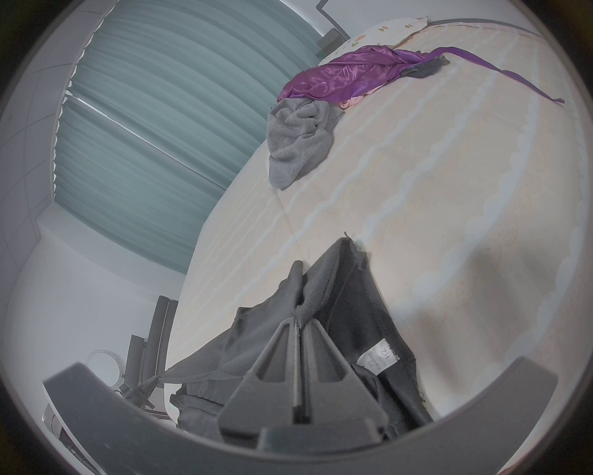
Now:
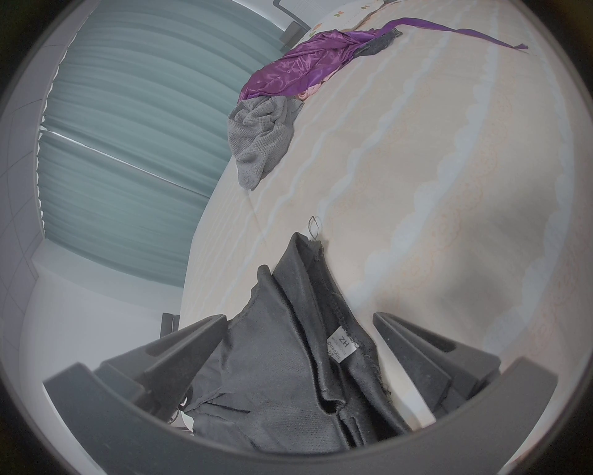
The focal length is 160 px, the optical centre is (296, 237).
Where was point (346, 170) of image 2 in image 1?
[397, 189]
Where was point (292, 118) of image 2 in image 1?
[332, 125]
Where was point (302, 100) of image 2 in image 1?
[343, 109]
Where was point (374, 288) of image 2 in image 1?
[421, 306]
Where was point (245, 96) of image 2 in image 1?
[287, 95]
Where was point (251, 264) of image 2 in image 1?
[279, 265]
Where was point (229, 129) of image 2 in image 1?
[270, 124]
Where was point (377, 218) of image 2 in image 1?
[428, 242]
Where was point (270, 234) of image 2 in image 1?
[305, 238]
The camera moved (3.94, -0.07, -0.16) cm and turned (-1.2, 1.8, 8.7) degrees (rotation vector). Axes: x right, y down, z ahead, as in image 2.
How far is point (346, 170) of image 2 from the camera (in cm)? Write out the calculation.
Match in image 1: (397, 189)
Lens distortion: too large to triangulate
Depth ≈ 14.2 cm
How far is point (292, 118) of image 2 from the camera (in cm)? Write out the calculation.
Match in image 1: (332, 125)
Lens distortion: too large to triangulate
Depth ≈ 30.1 cm
